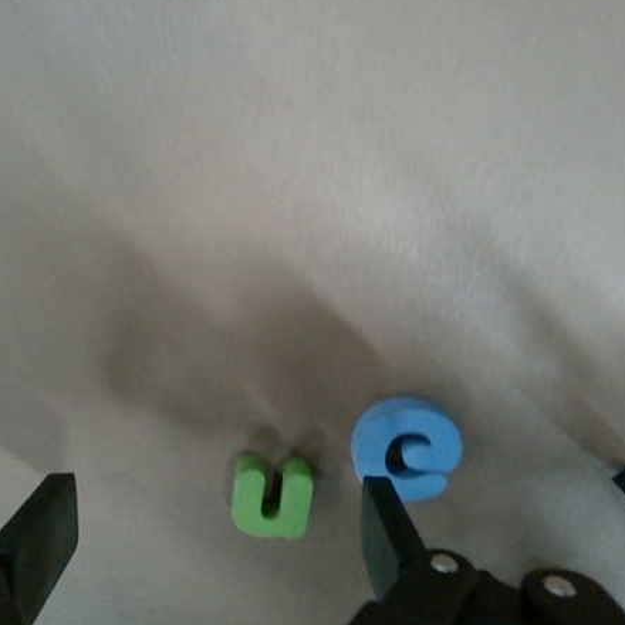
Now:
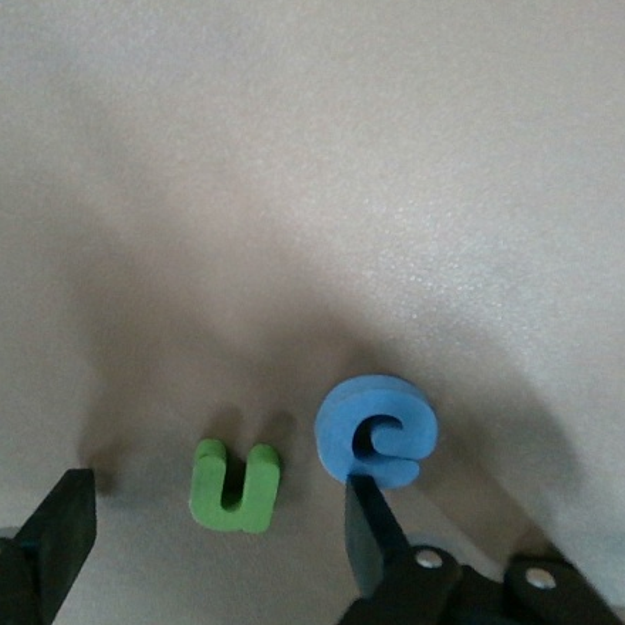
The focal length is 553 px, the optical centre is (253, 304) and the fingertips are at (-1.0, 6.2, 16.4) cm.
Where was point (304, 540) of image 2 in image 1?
[337, 546]
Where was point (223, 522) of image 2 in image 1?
[263, 529]
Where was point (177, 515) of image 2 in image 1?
[221, 523]
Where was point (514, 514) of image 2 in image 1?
[541, 530]
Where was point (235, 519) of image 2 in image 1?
[273, 526]
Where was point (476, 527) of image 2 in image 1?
[504, 541]
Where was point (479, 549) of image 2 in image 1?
[508, 562]
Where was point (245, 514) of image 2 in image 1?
[282, 522]
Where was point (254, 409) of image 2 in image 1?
[287, 424]
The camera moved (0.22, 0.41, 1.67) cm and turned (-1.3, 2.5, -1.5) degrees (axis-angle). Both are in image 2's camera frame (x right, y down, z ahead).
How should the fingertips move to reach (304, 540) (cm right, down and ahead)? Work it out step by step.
Match in image 1: (337, 546)
Lens distortion: small
With the camera's turn undone = (337, 546) rotated by (1.3, -2.5, 1.5) degrees = (306, 532)
Disparity in y = 532 - 540 = -8 px, too small to triangulate
Depth by eye ≈ 16.0 cm
Right of the camera = (x - centre x) * depth / focal length = (304 - 253) * 16.0 / 553 = 1.5 cm
Down from the camera = (y - centre y) * depth / focal length = (540 - 304) * 16.0 / 553 = 6.8 cm
Offset = (right, down, depth) - fingertips = (1.5, 6.8, 16.0) - (-1.0, 6.2, 16.4) = (2.5, 0.6, -0.4) cm
Would closing now pinch that exact spot? maybe
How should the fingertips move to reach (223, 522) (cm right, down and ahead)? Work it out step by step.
Match in image 1: (263, 529)
Lens distortion: small
With the camera's turn undone = (263, 529) rotated by (1.3, -2.5, 1.5) degrees = (233, 514)
Disparity in x = 233 - 223 = 10 px
Pixels from centre = 233 - 253 = -20 px
Depth = (focal length * move right - pixels from centre * move ahead) / disparity = (553 * 0.22 - (-20) * 1.67) / 10 = (121.66 - (-33.4)) / 10 = 155.06 / 10 = 15.5 cm
Right of the camera = (x - centre x) * depth / focal length = (223 - 253) * 15.5 / 553 = -0.8 cm
Down from the camera = (y - centre y) * depth / focal length = (522 - 304) * 15.5 / 553 = 6.1 cm
Offset = (right, down, depth) - fingertips = (-0.8, 6.1, 15.5) - (-1.0, 6.2, 16.4) = (0.2, -0.1, -0.9) cm
Would closing now pinch that exact spot? yes
